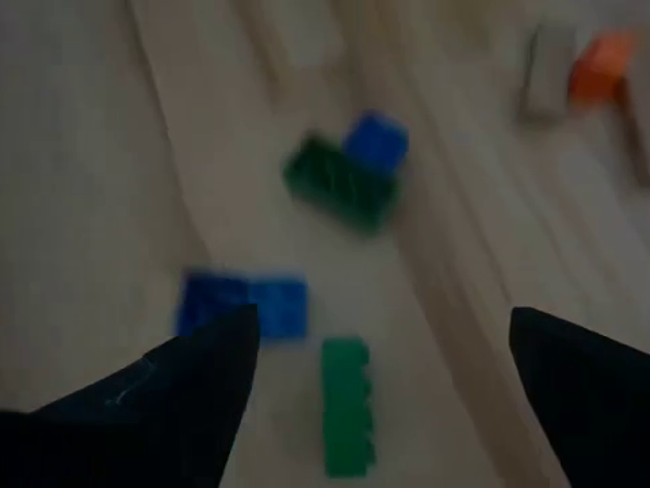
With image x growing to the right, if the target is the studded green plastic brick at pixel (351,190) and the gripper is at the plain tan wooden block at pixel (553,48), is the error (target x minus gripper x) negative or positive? negative
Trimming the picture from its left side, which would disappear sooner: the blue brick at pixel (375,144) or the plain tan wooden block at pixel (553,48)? the blue brick
